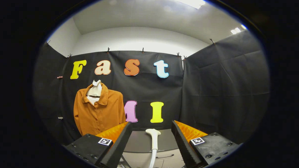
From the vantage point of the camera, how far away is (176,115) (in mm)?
1033

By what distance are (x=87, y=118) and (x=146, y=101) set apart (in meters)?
0.706

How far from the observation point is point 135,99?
0.945 m

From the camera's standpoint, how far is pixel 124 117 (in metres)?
0.515

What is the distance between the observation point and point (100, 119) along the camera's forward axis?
436 millimetres

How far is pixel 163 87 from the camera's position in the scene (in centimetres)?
104.6

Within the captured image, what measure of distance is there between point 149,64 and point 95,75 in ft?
2.390

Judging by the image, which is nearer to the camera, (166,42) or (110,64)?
(110,64)

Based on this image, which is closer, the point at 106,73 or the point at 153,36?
the point at 106,73

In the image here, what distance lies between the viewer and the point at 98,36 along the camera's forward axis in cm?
110.5

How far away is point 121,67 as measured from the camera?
98.1 cm

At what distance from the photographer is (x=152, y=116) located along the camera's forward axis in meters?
0.953

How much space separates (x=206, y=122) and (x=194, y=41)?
83.69 inches

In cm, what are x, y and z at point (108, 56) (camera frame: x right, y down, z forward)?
(-56.6, -43.3, 97.0)

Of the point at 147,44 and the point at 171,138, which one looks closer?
the point at 171,138

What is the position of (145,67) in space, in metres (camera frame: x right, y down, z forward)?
(-0.054, -0.241, 1.031)

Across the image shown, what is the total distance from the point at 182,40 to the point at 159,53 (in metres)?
1.001
